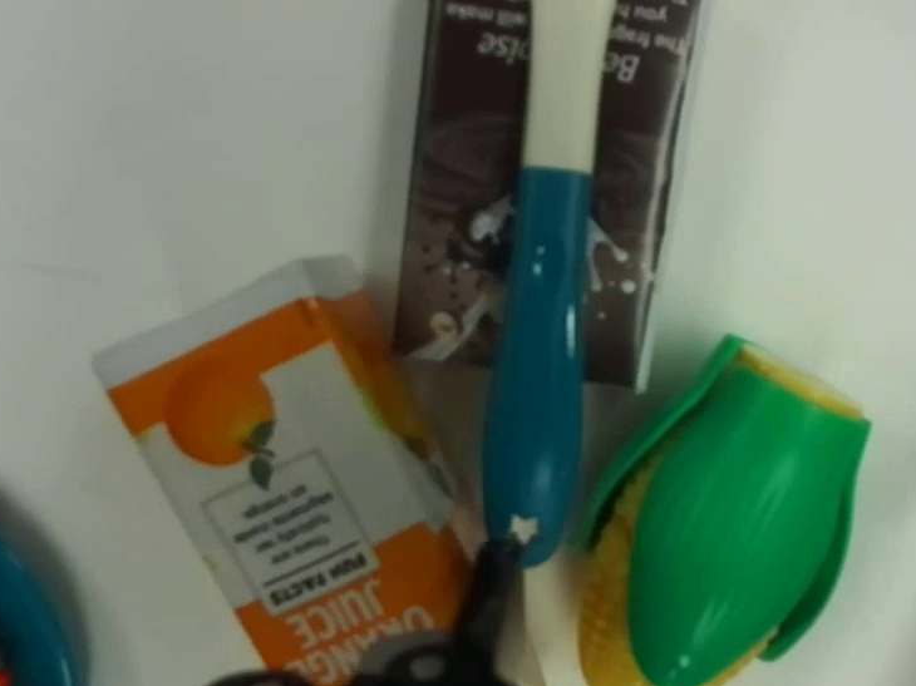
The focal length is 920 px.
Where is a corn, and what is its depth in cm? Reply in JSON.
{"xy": [740, 541], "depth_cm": 14.4}
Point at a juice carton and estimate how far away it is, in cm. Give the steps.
Pixel: (281, 489)
Edges: (187, 533), (421, 425)
Apparent size = √((421 − 187)² + (533 − 425)²) = 258 px
True size ≈ 4.1 cm
Distance = focal length × true size ÷ apparent size = 920 × 4.1 ÷ 258 = 14.6 cm
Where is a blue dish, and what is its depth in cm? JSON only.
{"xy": [48, 651], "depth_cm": 18.9}
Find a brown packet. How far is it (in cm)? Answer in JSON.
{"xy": [447, 189], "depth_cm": 15.8}
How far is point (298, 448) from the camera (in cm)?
14.3
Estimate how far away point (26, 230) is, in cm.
18.3
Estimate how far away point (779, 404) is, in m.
0.147
